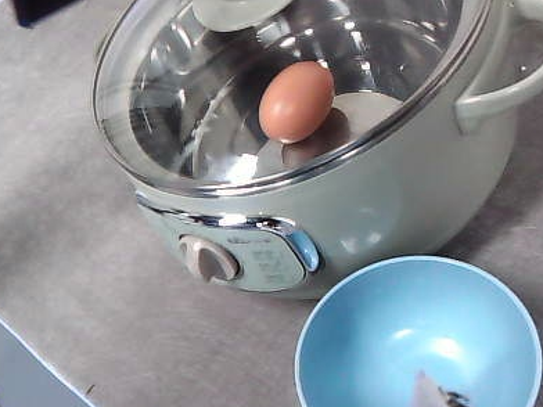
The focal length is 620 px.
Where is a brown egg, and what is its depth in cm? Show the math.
Position in the image: (297, 98)
Edges: (271, 139), (321, 65)
Size in pixels = sqrt((321 - 271)^2 + (139 - 65)^2) = 89 px
Actual size ≈ 5.5 cm
Depth = focal length * actual size / size in pixels = 620 * 5.5 / 89 = 38.3 cm
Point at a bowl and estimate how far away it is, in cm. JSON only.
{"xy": [405, 316], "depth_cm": 36.8}
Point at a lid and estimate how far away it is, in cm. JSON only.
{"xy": [389, 21], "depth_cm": 41.5}
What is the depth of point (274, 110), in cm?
39.8
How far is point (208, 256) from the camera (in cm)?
36.4
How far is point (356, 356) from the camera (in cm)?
37.2
